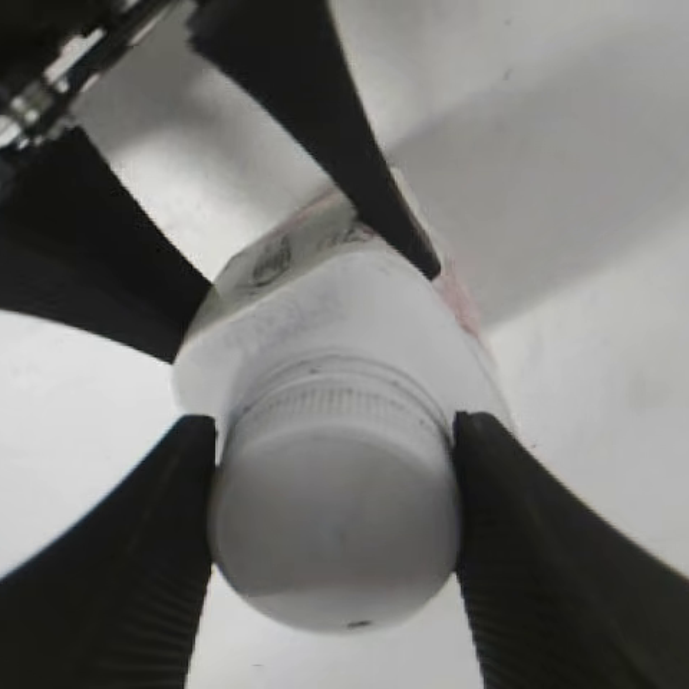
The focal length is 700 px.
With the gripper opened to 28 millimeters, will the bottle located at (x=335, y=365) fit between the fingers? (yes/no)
No
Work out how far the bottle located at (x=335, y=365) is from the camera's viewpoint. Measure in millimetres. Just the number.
113
